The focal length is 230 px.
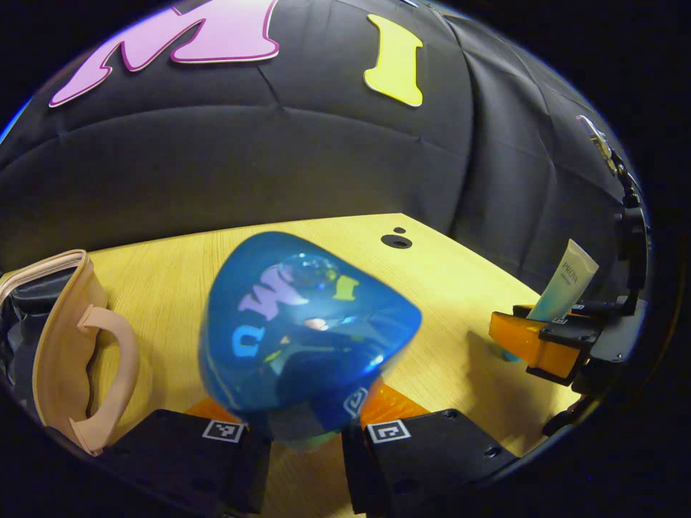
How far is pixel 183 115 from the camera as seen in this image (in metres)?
0.18

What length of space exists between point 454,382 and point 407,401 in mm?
87

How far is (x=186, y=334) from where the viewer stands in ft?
0.51

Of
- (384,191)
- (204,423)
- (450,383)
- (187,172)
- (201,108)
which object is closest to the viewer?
(204,423)

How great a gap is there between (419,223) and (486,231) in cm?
23.0

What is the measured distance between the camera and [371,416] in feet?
0.27

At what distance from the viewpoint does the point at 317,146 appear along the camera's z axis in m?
0.32

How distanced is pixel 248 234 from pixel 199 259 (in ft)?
0.33

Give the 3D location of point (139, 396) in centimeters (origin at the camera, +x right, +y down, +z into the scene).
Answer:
(-14.3, 11.6, 8.5)

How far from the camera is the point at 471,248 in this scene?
576mm

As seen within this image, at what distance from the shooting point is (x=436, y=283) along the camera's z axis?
279 mm

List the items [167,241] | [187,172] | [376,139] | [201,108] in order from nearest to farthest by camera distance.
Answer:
1. [201,108]
2. [187,172]
3. [167,241]
4. [376,139]

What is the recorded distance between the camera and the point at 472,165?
0.50 m

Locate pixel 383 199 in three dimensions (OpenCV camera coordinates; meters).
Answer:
(0.081, -0.138, 0.460)

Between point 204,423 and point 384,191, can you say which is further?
point 384,191

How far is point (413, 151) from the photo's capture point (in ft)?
1.33

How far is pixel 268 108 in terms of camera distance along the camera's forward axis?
0.783ft

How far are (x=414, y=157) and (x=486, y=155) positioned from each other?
0.816 feet

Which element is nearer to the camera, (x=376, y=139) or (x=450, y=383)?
(x=450, y=383)

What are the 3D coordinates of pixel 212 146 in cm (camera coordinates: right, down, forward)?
(-17.1, -17.7, 23.9)

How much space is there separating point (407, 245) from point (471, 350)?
0.22 m

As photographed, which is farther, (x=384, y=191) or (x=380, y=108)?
(x=384, y=191)

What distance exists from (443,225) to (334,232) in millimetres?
365
